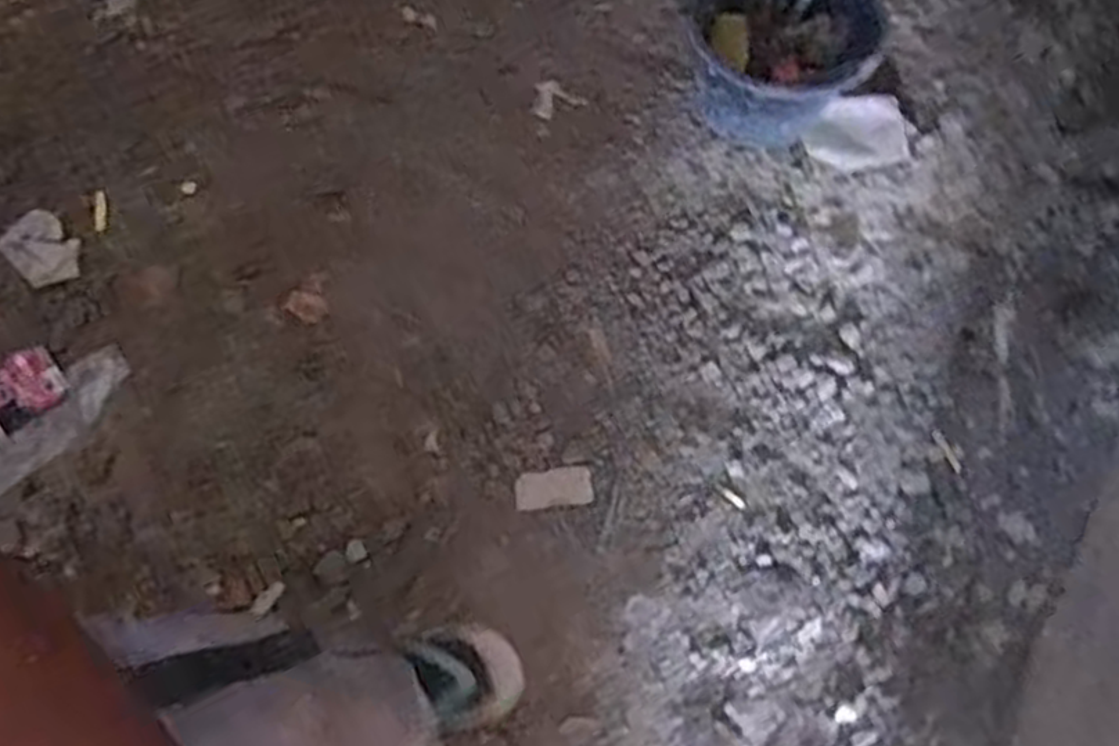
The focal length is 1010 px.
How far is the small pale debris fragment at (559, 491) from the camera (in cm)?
143.4
